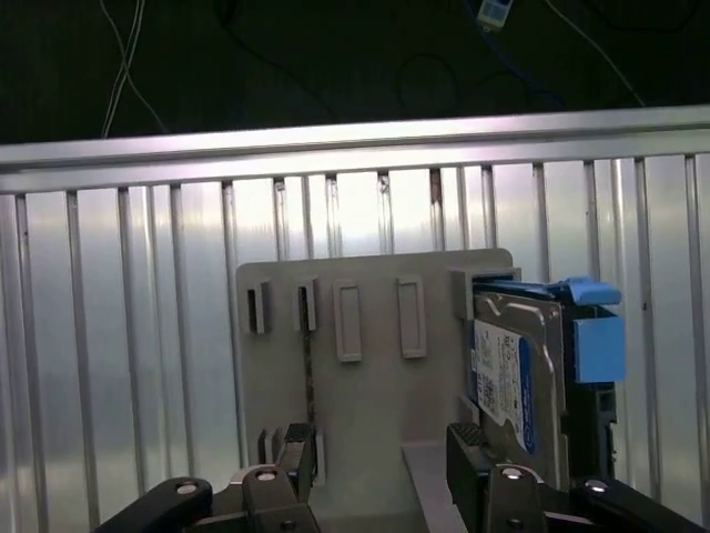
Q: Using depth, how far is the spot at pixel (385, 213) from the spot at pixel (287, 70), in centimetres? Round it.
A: The segment joining the spot at pixel (385, 213) and the spot at pixel (287, 70) has a length of 98cm.
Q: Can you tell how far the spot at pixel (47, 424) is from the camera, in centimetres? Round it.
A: The camera is separated from the spot at pixel (47, 424) by 33cm.
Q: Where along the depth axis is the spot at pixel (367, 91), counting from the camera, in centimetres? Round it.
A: The range from the camera to the spot at pixel (367, 91) is 116cm.
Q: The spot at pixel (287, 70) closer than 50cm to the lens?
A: no
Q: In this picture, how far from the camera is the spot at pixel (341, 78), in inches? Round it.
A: The camera is separated from the spot at pixel (341, 78) by 46in.
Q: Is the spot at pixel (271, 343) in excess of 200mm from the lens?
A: yes
